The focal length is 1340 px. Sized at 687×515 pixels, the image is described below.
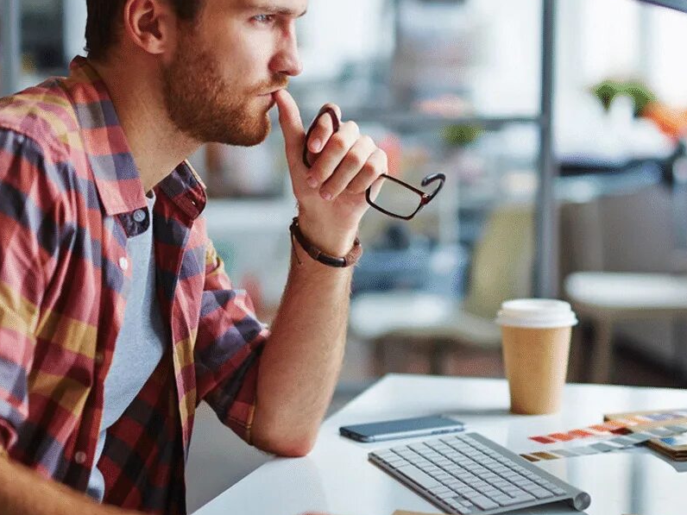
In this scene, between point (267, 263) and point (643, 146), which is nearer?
point (267, 263)

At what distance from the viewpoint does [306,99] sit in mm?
3289

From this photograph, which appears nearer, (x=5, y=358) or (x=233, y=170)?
(x=5, y=358)

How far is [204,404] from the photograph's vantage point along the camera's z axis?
171 centimetres

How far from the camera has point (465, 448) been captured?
1.45 meters

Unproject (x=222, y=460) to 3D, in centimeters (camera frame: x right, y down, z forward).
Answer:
(-15, 25, 170)

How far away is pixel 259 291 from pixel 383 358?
0.43 m

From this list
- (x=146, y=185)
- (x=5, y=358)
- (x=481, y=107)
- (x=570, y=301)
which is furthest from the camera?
(x=570, y=301)

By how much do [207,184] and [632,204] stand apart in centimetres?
250

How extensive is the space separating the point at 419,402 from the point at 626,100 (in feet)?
12.2

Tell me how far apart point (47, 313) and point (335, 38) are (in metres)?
2.20

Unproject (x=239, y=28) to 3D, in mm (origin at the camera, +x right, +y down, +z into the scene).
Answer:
(-113, -250, 1461)

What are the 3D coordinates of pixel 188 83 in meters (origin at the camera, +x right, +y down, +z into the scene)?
(-0.17, -0.19, 1.47)

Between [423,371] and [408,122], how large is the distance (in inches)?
42.5

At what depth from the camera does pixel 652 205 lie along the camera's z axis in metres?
5.13

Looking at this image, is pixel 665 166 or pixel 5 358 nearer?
pixel 5 358

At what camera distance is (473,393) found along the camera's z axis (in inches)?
69.1

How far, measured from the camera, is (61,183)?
1250mm

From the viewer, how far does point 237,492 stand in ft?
4.35

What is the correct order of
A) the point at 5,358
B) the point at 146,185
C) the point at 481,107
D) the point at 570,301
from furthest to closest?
the point at 570,301 > the point at 481,107 > the point at 146,185 > the point at 5,358

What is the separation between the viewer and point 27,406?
1184mm

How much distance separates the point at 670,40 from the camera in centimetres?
560

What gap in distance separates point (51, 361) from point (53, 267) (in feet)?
0.35
